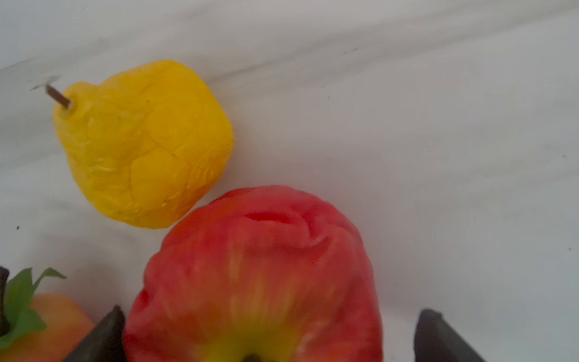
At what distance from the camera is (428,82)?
0.442 feet

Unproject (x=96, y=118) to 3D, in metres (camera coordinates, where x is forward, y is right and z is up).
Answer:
(0.095, -0.053, 0.016)

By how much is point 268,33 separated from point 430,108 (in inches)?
2.75

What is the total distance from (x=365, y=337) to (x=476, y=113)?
0.290 feet

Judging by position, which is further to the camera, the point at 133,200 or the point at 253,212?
the point at 133,200

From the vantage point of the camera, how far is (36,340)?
0.404 feet

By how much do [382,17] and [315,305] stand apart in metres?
0.107

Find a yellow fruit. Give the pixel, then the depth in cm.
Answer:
(144,142), 10.6 cm

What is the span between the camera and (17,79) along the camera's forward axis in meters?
0.164

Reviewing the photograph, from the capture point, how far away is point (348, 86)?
139 mm

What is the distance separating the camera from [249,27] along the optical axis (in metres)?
0.146

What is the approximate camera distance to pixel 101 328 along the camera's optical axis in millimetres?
89

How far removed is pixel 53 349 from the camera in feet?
0.405

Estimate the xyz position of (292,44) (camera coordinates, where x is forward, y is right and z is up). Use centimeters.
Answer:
(14.3, 0.1, 5.3)

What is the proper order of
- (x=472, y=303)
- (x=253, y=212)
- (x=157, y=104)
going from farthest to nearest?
(x=472, y=303), (x=157, y=104), (x=253, y=212)

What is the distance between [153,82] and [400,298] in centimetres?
11.0

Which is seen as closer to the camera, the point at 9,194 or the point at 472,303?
the point at 472,303

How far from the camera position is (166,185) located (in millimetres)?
113

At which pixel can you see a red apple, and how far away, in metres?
(252, 303), 0.079 metres
